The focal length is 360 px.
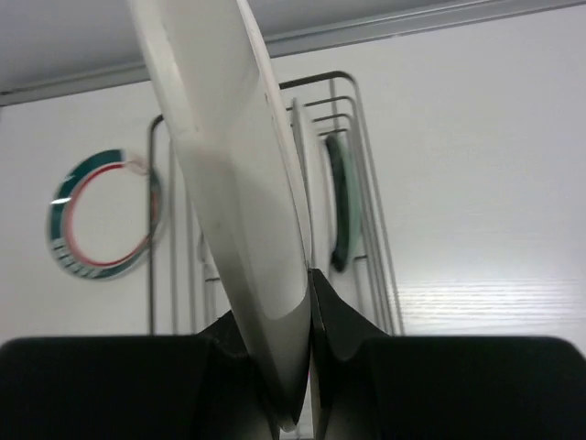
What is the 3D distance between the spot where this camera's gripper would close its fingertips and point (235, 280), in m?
0.083

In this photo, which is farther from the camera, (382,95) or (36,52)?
(36,52)

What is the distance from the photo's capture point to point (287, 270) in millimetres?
89

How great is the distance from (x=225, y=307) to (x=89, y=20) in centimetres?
48.1

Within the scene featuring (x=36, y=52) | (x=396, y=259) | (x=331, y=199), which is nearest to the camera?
(x=331, y=199)

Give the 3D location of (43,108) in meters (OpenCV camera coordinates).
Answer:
(-0.457, -0.206, 0.635)

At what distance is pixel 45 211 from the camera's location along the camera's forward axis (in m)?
0.576

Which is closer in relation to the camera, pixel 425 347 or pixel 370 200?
pixel 425 347

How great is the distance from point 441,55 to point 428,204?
0.706ft

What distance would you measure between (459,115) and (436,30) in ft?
0.449

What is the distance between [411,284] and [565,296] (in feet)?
0.527

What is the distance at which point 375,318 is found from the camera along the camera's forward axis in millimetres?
422

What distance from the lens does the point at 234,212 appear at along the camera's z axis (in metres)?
0.065

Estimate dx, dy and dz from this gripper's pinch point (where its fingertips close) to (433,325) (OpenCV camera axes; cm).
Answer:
(15.5, 9.4, 26.0)

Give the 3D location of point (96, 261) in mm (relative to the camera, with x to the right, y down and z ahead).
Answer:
(-299, 55, 526)

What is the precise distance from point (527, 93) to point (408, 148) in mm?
163

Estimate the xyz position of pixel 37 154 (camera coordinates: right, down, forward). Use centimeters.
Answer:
(-44.9, -12.0, 61.1)

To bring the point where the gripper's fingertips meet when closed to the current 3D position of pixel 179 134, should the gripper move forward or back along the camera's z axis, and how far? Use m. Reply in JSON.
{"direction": "back", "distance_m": 0.091}

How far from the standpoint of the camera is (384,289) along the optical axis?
1.408 ft

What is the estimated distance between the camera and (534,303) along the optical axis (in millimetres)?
390

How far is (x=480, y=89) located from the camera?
1.527ft

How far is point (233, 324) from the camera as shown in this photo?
0.086 m

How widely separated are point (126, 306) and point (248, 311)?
49.9 centimetres

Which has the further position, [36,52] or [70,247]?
[36,52]

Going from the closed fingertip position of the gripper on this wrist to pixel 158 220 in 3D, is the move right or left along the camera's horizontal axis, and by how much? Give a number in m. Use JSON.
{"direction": "left", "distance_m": 0.200}

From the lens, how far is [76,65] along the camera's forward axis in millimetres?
631

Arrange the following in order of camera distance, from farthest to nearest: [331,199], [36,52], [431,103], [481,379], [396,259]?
[36,52]
[431,103]
[396,259]
[331,199]
[481,379]
